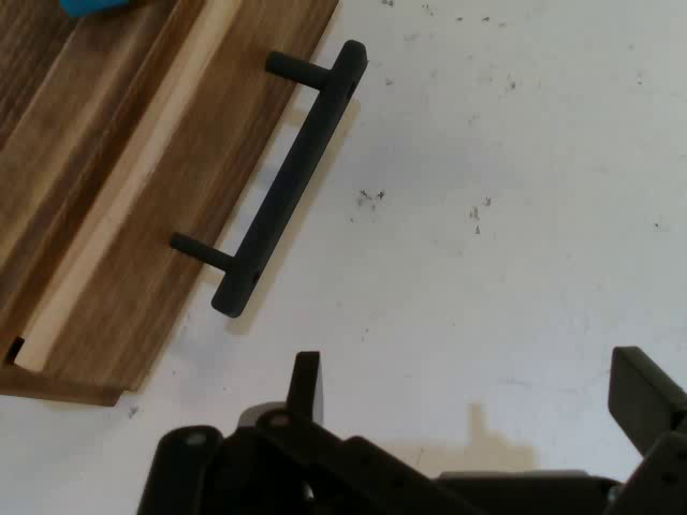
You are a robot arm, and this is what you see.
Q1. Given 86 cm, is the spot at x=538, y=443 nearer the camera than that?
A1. Yes.

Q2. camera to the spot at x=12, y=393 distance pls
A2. 0.325 m.

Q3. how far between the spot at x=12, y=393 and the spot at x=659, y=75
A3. 0.425 m.

